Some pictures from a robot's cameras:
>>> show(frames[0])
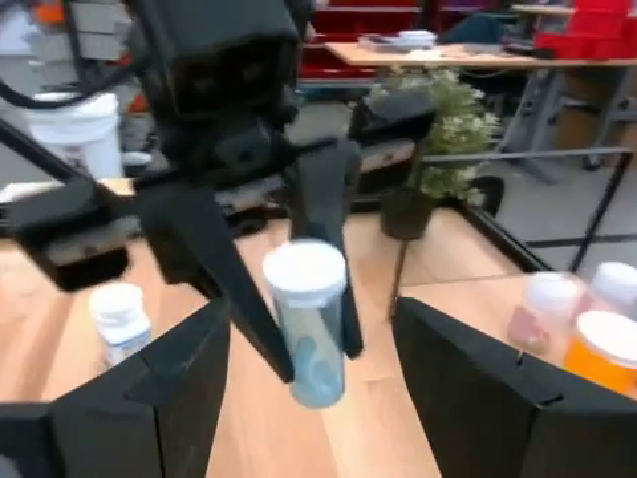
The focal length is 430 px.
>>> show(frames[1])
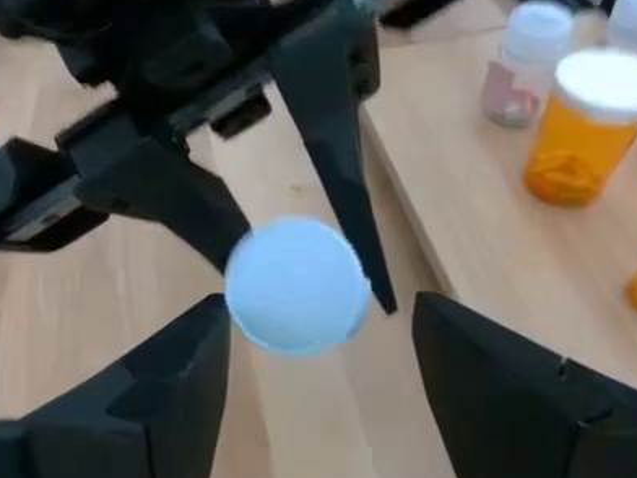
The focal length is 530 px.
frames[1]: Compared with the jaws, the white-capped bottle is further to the right in the image.
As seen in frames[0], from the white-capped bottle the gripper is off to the right.
